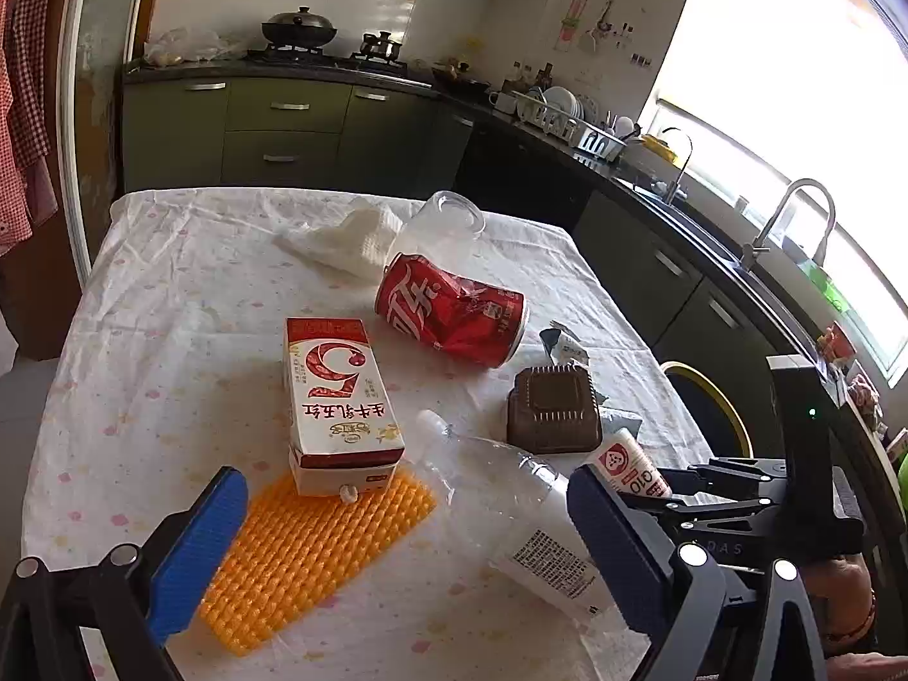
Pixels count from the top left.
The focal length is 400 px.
### 0.07 m wide hole, the red-and-white milk carton seen at [347, 445] pass or not
Yep

### Would you say the red-and-white milk carton seen at [347, 445] or the red soda can is farther from the camera?
The red soda can

